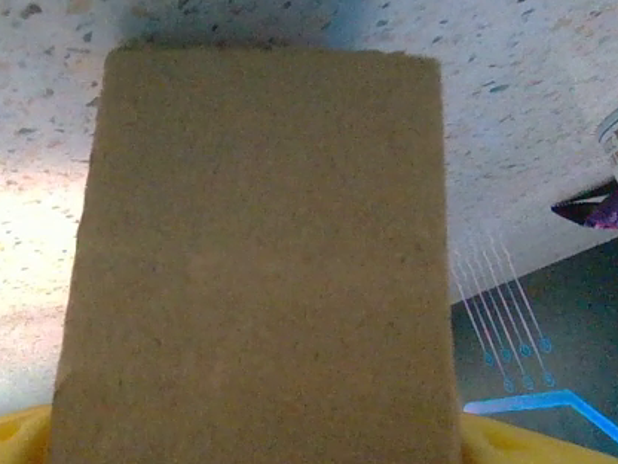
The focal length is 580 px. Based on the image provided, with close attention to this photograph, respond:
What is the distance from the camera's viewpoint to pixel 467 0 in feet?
0.37

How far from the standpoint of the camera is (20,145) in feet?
0.36

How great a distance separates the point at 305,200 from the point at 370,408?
0.03 metres

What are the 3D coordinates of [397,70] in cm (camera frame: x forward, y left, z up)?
(8.0, -1.2, 2.2)

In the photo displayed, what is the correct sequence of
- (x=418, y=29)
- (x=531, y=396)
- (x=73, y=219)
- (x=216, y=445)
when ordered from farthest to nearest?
(x=531, y=396)
(x=73, y=219)
(x=418, y=29)
(x=216, y=445)

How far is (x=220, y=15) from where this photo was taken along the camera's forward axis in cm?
9.3

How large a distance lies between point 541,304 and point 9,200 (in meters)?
0.69

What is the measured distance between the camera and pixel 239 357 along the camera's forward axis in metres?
0.07

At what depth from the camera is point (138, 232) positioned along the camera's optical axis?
7.2 centimetres

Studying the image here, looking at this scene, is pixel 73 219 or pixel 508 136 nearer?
pixel 73 219

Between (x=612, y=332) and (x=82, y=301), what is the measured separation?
66.8 centimetres

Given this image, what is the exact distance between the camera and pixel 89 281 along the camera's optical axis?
0.231ft

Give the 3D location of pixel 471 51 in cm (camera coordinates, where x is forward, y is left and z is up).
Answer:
(13.4, -3.6, 4.1)

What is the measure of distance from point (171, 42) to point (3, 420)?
0.07 meters

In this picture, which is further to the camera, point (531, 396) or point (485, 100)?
point (531, 396)

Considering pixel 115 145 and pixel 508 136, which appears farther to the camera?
pixel 508 136

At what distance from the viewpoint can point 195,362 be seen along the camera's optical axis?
0.07m

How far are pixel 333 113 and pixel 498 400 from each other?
820mm

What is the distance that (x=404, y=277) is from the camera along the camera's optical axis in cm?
7.5

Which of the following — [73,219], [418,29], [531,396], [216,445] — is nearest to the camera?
[216,445]

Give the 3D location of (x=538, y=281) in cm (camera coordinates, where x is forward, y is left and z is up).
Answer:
(71.5, -26.8, -5.8)

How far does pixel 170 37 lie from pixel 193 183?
3.4 centimetres

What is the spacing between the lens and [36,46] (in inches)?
3.35
